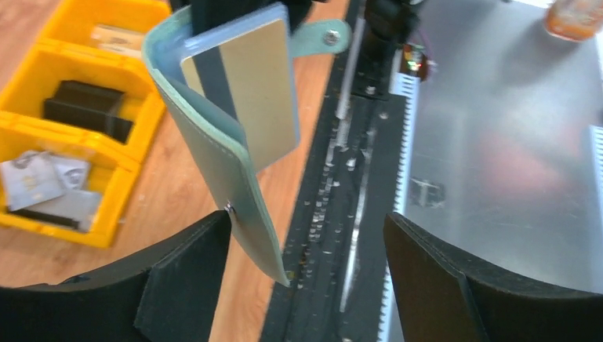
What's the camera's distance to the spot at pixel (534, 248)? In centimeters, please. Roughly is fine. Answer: 51 cm
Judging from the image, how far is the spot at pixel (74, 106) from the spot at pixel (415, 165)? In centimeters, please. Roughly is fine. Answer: 51 cm
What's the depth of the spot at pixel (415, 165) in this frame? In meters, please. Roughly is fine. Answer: 0.54 m
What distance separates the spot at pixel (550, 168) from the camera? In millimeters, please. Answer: 574 mm
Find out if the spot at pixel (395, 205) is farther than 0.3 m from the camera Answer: yes
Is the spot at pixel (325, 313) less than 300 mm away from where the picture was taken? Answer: no
